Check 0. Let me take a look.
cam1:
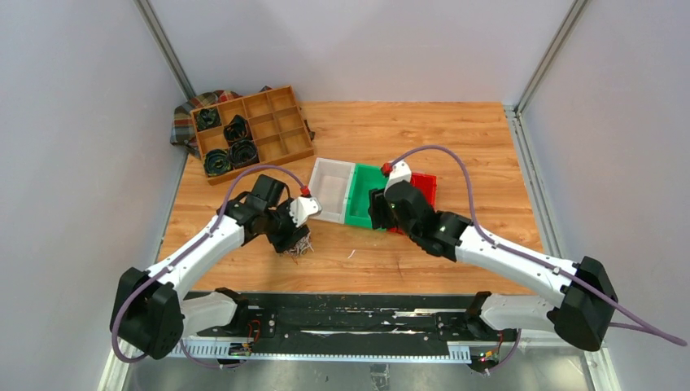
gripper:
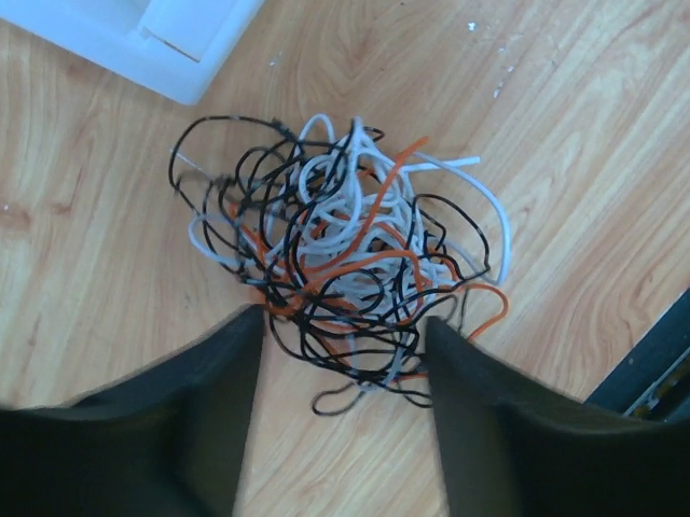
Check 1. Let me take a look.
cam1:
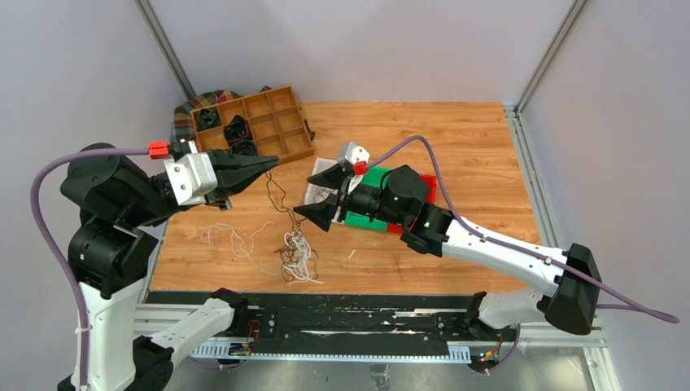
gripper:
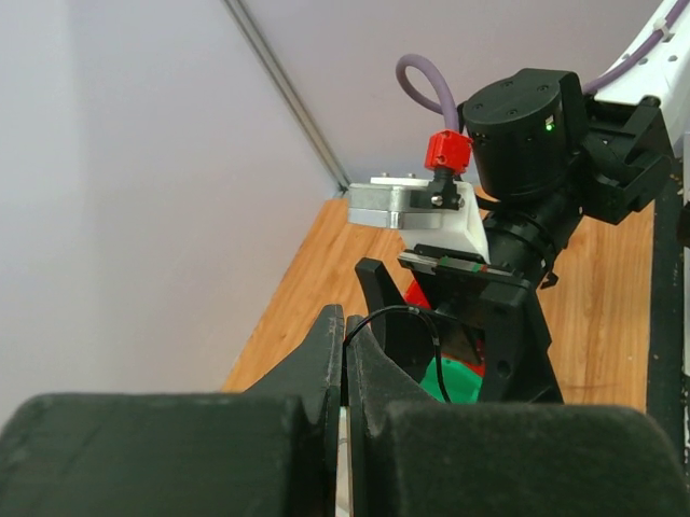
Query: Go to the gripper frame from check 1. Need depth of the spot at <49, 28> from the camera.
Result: About 66.8 cm from the camera.
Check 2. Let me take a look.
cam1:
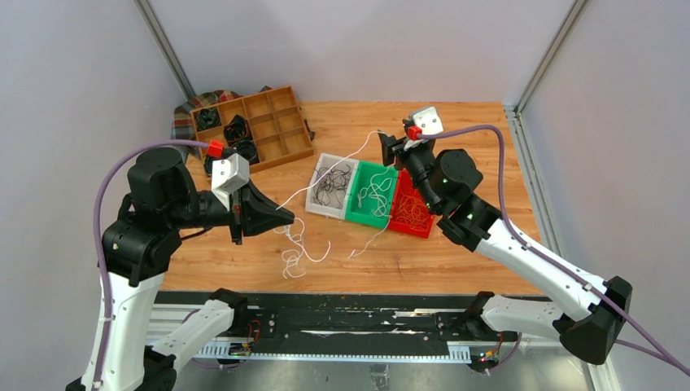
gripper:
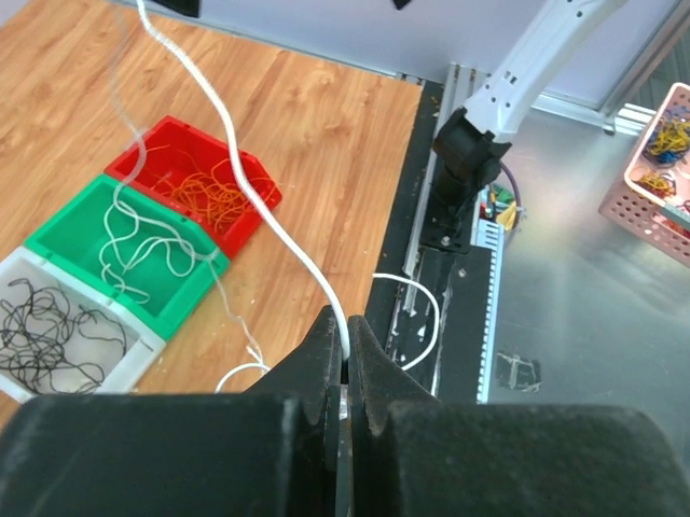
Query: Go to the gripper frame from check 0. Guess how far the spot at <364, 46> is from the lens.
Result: About 17.8 cm from the camera.
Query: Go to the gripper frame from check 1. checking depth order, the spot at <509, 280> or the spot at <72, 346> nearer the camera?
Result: It looks like the spot at <509, 280> is nearer.
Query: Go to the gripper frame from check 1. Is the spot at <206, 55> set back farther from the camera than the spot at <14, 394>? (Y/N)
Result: Y
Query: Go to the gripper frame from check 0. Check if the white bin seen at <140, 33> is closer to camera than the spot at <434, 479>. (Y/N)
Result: Y
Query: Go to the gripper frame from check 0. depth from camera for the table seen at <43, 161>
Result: About 20.2 cm.
